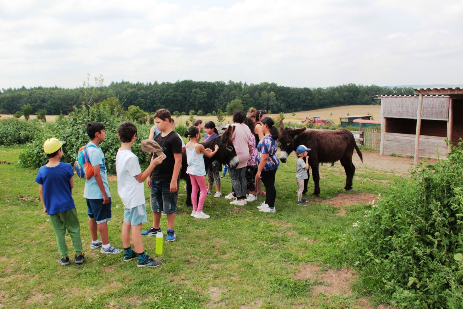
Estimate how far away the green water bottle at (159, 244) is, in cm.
407.0
